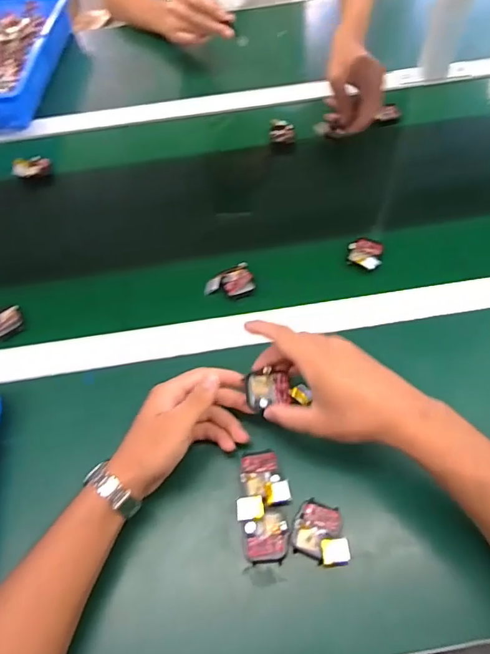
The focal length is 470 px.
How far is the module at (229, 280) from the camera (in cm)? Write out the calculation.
Opposite edges: (205, 295), (252, 273)
Actual size ≈ 6.3 cm
Size in the image = √((252 − 205)² + (295 − 273)²) = 52 px
Depth = focal length × actual size ÷ size in the image = 470 × 6.3 ÷ 52 = 56.9 cm
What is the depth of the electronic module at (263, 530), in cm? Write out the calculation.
Opposite edges: (259, 496), (259, 563)
Actual size ≈ 6.0 cm
Size in the image = 563 − 496 = 67 px
Depth = focal length × actual size ÷ size in the image = 470 × 6.0 ÷ 67 = 42.1 cm
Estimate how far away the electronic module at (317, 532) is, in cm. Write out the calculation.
Opposite edges: (324, 504), (324, 566)
Actual size ≈ 5.4 cm
Size in the image = 566 − 504 = 62 px
Depth = focal length × actual size ÷ size in the image = 470 × 5.4 ÷ 62 = 40.9 cm
